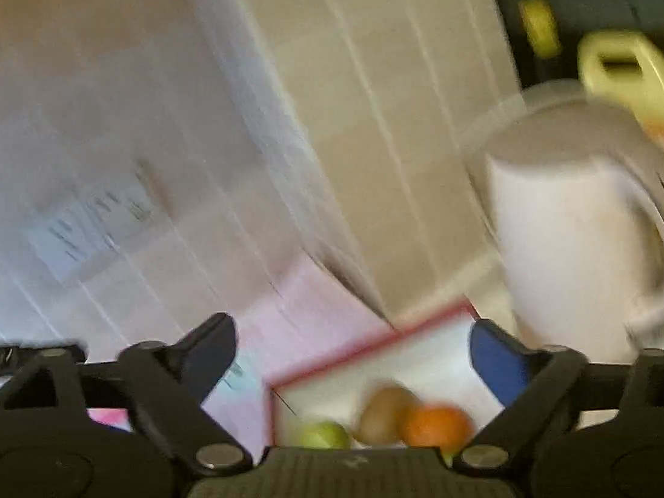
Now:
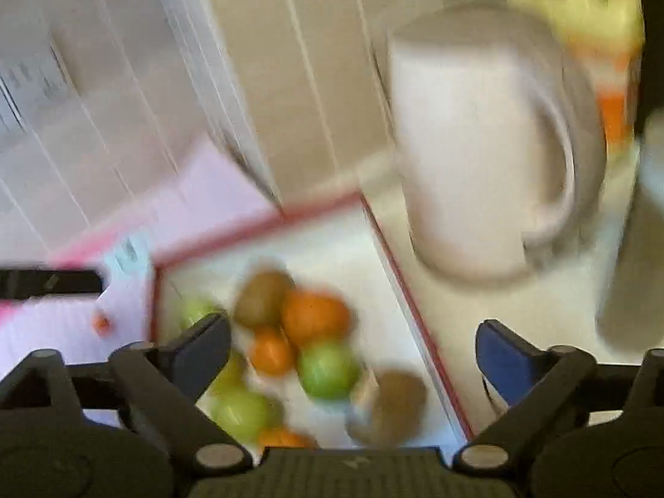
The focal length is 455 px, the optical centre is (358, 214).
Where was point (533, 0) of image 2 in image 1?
[609, 86]
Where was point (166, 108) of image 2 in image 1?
[259, 226]
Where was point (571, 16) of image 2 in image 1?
[647, 99]
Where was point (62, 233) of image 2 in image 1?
hidden
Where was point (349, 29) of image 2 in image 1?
[439, 140]
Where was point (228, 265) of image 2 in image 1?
[345, 385]
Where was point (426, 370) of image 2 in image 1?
hidden
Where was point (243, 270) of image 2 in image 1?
[361, 389]
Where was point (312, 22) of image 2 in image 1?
[404, 137]
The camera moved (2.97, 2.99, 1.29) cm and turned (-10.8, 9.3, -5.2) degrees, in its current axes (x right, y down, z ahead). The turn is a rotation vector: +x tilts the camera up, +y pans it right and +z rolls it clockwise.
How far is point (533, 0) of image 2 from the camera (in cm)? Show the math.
Match in image 1: (609, 86)
Lens distortion: too large to triangulate
Estimated depth ~ 39.1 cm
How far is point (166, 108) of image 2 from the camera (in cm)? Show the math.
Match in image 1: (259, 226)
Lens distortion: too large to triangulate
Estimated depth ~ 55.3 cm
